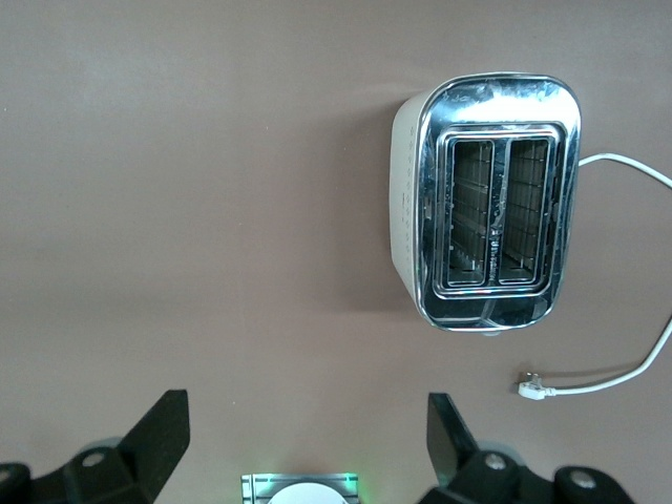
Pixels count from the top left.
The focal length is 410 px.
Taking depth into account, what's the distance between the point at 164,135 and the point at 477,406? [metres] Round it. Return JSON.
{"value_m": 0.62}
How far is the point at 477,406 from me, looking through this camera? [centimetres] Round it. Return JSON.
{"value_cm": 66}
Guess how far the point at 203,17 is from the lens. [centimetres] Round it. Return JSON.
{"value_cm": 49}
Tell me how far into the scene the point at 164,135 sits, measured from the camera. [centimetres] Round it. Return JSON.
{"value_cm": 53}
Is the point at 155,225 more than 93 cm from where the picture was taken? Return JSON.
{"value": false}
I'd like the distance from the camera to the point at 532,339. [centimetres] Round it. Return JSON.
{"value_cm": 63}
